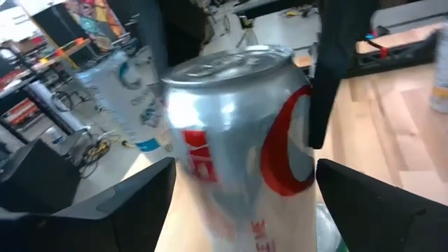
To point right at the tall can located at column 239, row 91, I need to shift 0.6 cm to the left and 4.1 cm up.
